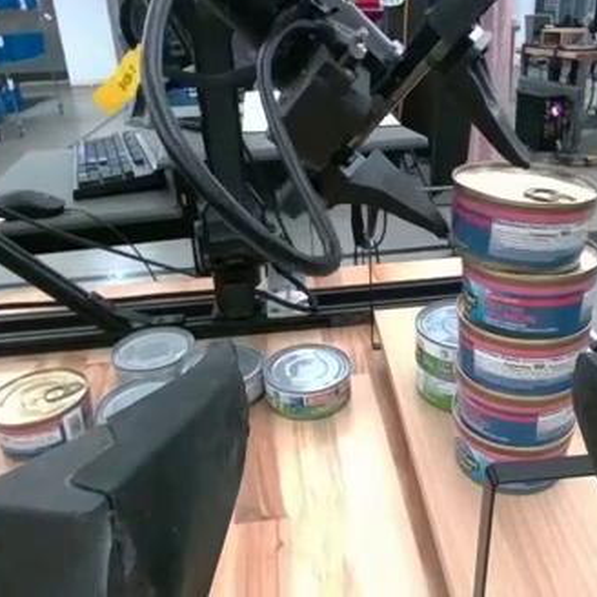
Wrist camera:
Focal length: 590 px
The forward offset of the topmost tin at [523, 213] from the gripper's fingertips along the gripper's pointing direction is 21.1 centimetres.
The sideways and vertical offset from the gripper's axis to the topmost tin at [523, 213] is 7.5 centimetres right and 2.7 centimetres down.
